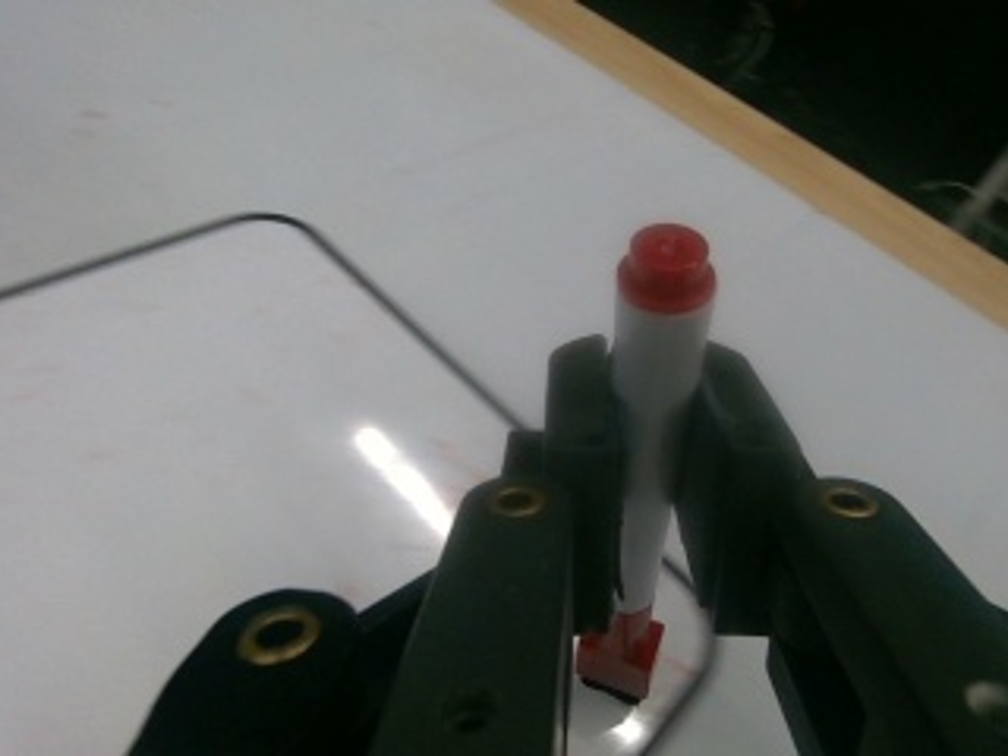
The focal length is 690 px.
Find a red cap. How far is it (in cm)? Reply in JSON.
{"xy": [666, 275], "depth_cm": 7.8}
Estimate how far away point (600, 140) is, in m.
0.326
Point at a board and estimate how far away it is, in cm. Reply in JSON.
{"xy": [155, 411], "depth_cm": 17.7}
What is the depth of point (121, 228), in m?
0.220
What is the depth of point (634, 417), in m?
0.091
